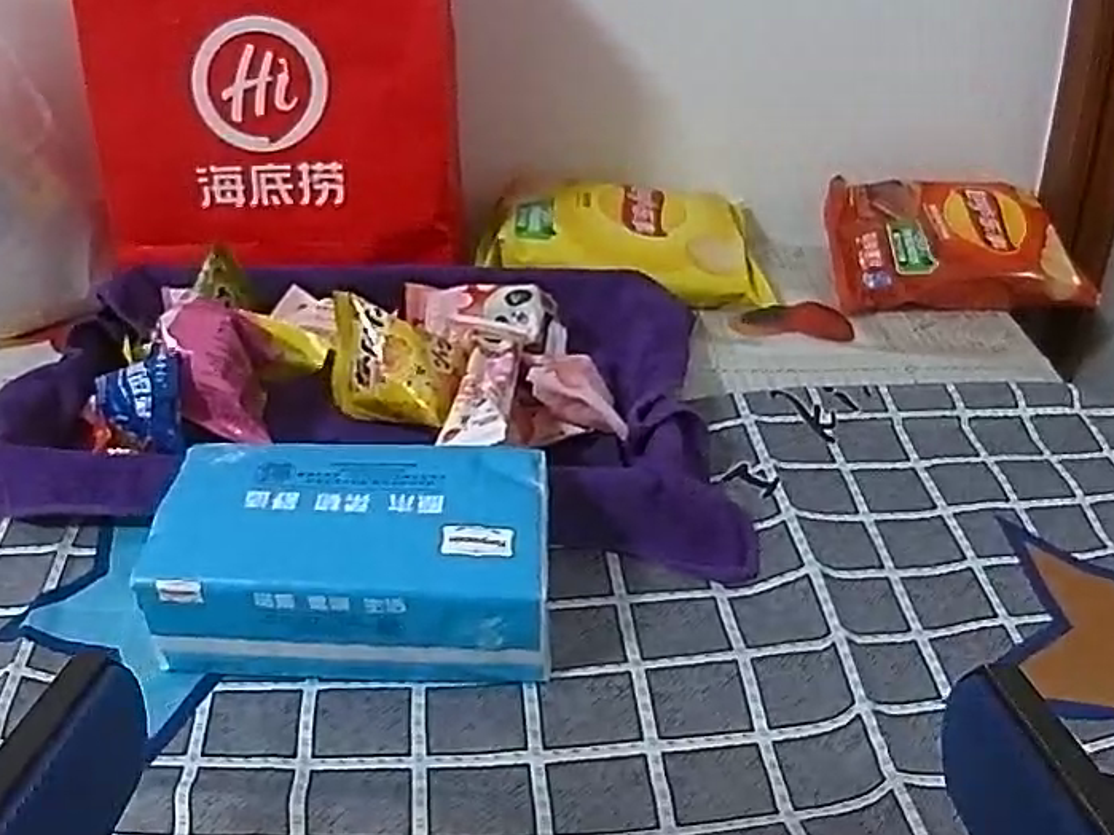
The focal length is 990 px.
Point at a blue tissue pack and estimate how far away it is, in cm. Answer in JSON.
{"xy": [290, 560], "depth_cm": 34.6}
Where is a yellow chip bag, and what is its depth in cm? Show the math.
Position in the image: (681, 236)
Edge pixels: (503, 211), (752, 259)
Size in the image = sqrt((752 - 503)^2 + (259 - 211)^2) = 254 px
Real size: about 16.5 cm
Depth = focal length * real size / size in the image = 990 * 16.5 / 254 = 64.3 cm
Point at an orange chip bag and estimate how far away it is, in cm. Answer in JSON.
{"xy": [902, 244], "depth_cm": 63.6}
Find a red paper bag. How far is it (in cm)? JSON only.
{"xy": [265, 35], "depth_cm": 52.4}
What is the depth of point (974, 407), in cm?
52.2
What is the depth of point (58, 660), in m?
0.37
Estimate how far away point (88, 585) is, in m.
0.41
